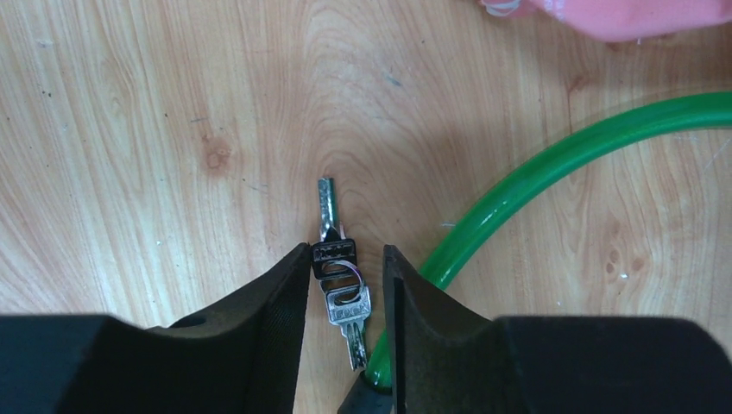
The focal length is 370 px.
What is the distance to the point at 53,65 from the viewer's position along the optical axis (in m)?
0.141

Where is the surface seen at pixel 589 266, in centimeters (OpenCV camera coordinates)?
(9.4, 2.5, 15.3)

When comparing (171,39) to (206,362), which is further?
(171,39)

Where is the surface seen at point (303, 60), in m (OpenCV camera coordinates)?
(-0.022, -0.054, 0.139)

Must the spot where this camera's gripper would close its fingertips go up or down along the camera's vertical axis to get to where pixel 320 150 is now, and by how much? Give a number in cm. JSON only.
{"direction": "up", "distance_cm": 4.1}

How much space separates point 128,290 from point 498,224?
0.513ft

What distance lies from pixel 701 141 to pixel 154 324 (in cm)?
23.6

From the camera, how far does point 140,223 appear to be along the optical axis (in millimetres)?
152

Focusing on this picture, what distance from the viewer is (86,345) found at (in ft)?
0.106

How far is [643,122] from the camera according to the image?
0.133 meters

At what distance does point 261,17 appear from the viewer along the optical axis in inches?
5.36

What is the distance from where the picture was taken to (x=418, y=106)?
0.465ft

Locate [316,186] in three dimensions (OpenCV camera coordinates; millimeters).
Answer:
(-18, -7, 148)

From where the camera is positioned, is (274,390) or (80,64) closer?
(274,390)

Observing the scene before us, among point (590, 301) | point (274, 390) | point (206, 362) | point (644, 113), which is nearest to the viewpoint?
point (206, 362)

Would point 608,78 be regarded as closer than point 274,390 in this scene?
No

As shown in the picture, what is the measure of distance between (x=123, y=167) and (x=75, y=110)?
0.028 meters

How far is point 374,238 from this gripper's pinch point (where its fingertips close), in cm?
1.2

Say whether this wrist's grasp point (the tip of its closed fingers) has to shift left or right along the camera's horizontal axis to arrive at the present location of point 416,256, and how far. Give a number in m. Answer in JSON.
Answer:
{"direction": "right", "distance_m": 0.028}

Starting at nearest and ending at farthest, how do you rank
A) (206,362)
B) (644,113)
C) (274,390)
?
(206,362) < (274,390) < (644,113)

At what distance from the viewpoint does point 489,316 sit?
6.23 inches

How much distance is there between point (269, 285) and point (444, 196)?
80mm

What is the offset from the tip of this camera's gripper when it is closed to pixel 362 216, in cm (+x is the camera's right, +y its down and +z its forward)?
(0.6, -1.5, 0.1)

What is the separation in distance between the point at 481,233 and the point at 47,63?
17.8 cm

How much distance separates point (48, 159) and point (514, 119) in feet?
0.608

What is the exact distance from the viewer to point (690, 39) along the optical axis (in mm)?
135

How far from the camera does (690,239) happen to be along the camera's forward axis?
0.150 m
